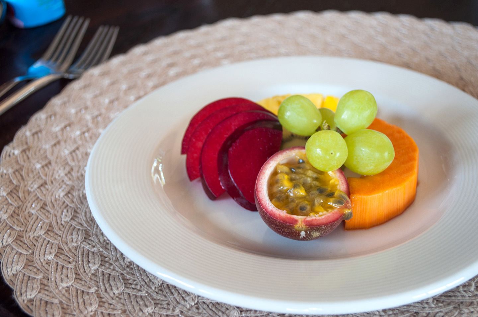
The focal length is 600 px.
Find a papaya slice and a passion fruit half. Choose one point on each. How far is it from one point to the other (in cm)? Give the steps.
Papaya slice: pixel (386, 183), depth ≈ 35.8 cm
Passion fruit half: pixel (301, 196), depth ≈ 34.4 cm
Difference across the image ≈ 5.3 cm
Depth difference = 35.8 - 34.4 = 1.4 cm
Distance = √(difference across the image² + depth difference²) = √(5.3² + 1.4²) = 5.5 cm
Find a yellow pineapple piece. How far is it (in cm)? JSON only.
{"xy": [279, 99], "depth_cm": 44.1}
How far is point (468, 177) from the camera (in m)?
0.365
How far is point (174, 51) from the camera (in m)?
0.539
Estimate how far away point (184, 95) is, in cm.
46.0
